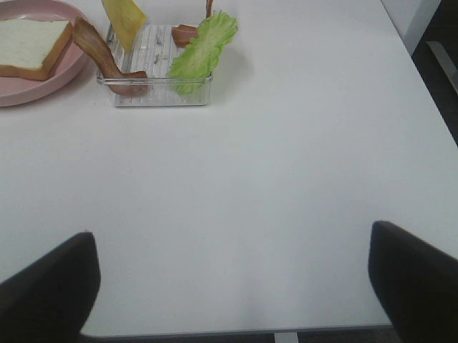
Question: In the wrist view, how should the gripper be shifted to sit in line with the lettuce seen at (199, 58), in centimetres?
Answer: left: 2.8cm / up: 3.0cm

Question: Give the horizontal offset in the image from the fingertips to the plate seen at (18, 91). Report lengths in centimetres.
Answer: left: 25.5cm

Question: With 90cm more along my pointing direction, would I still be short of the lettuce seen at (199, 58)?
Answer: no

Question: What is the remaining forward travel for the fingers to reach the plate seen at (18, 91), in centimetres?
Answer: 35.5cm

